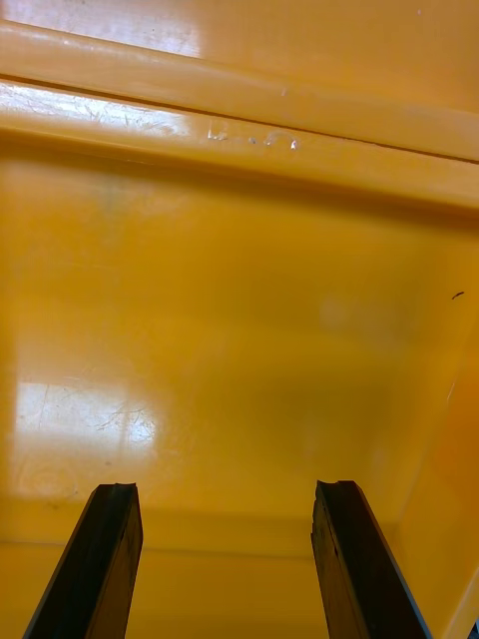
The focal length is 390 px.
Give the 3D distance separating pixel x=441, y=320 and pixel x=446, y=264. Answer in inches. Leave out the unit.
1.4
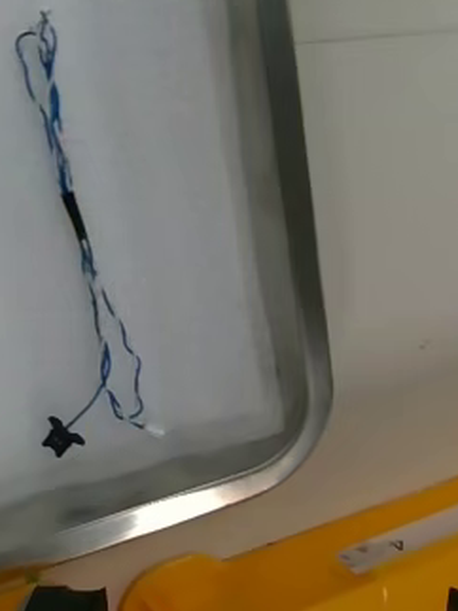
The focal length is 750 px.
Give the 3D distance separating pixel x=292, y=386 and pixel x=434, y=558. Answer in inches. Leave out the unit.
3.4
